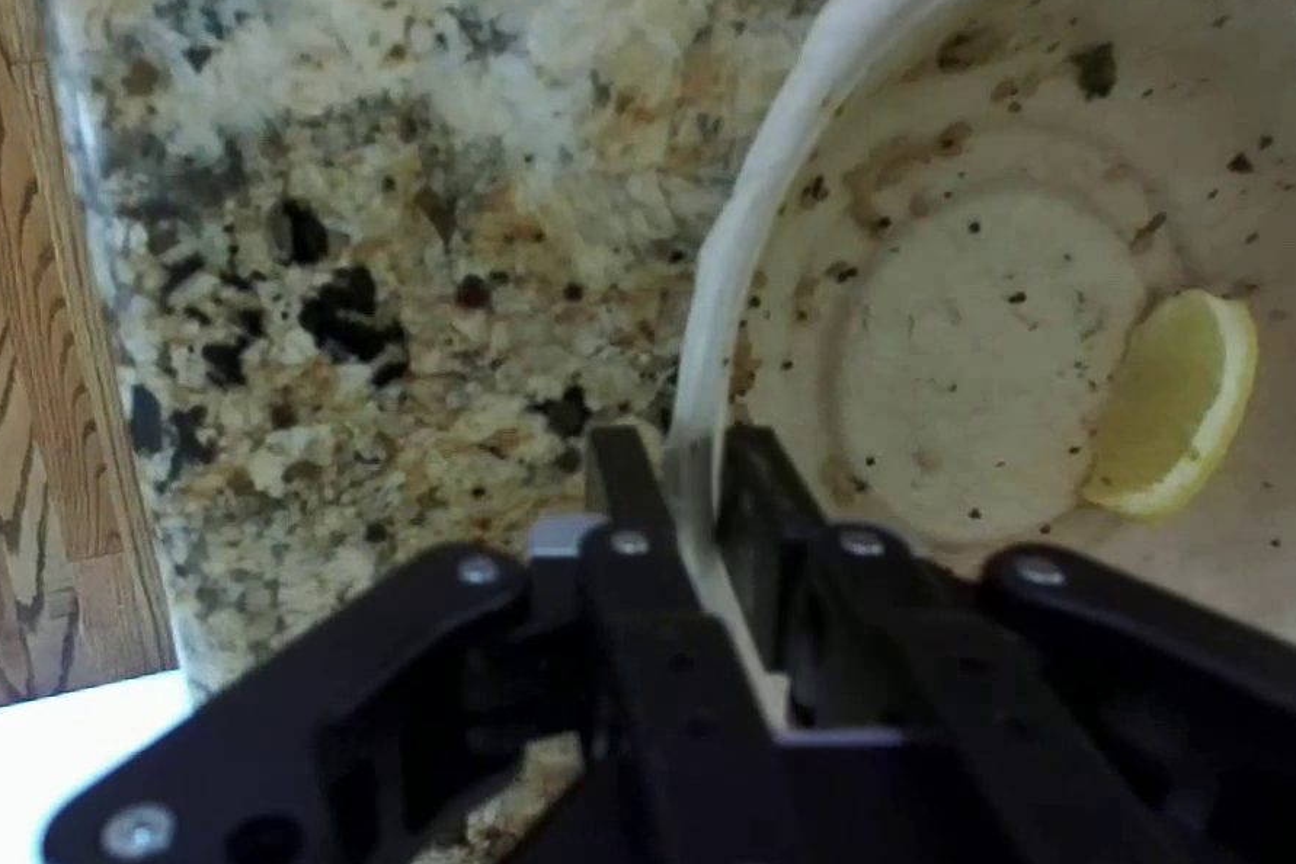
[INFO] the lemon wedge at pixel (1176, 408) estimated length: 0.053 m
[INFO] the lemon wedge at pixel (1176, 408) camera range: 0.242 m
